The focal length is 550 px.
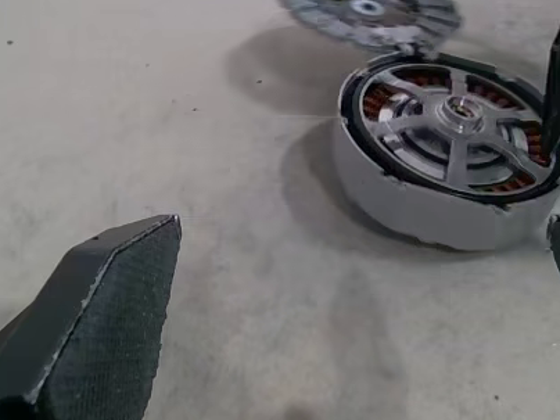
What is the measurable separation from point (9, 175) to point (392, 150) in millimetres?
161

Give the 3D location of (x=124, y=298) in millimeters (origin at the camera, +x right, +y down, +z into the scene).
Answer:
(-22, 13, 79)

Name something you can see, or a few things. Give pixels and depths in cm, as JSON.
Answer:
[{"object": "motor housing", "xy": [456, 149], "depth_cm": 20.3}]

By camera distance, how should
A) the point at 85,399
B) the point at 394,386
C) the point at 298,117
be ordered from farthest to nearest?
the point at 298,117 → the point at 394,386 → the point at 85,399

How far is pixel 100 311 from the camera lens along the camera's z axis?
0.072m

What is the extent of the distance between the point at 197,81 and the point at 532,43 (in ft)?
0.657

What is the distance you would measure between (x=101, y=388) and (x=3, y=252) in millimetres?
157

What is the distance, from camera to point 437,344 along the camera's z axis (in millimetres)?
177

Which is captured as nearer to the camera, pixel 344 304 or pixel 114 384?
pixel 114 384

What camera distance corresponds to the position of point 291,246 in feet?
0.680

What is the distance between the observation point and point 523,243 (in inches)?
8.15

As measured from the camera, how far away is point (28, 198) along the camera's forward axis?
0.227m

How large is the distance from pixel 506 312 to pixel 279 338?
0.079 meters

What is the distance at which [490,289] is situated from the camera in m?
0.192

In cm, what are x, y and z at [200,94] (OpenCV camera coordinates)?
(-4.0, -5.9, 27.7)

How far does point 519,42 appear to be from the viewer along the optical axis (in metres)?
0.314

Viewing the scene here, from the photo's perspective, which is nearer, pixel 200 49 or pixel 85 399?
pixel 85 399

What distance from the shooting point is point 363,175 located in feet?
0.663
